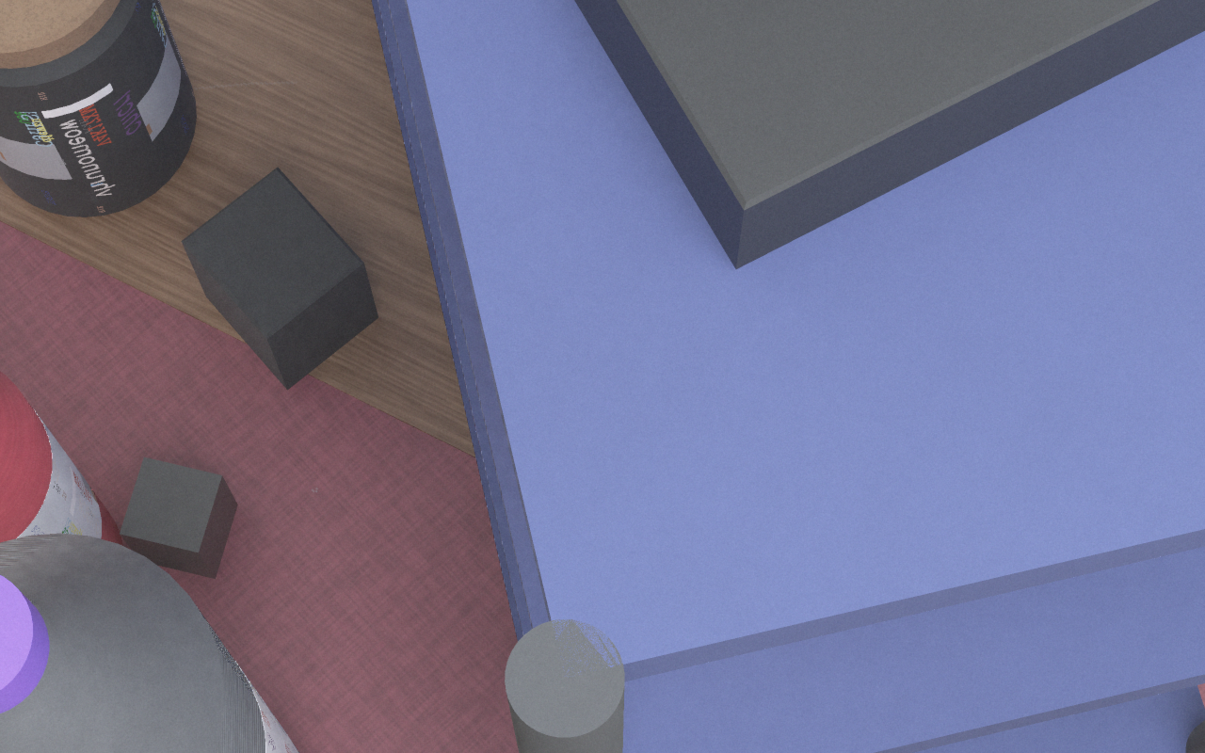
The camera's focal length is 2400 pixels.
### What's the camera depth reading for the block seen at 281,278?
a: 42 cm
b: 82 cm
b

### What's the camera depth reading for the spot at 881,513?
a: 19 cm
b: 37 cm
c: 10 cm
d: 5 cm
b

### What's the camera depth reading for the spot at 145,125?
a: 255 cm
b: 48 cm
c: 146 cm
d: 84 cm
d

### What's the camera depth reading for the spot at 251,256?
a: 82 cm
b: 38 cm
a

### What's the camera depth reading for the spot at 111,95?
a: 42 cm
b: 80 cm
c: 22 cm
b

### What's the camera depth reading for the spot at 738,269?
a: 26 cm
b: 12 cm
c: 18 cm
d: 38 cm
d

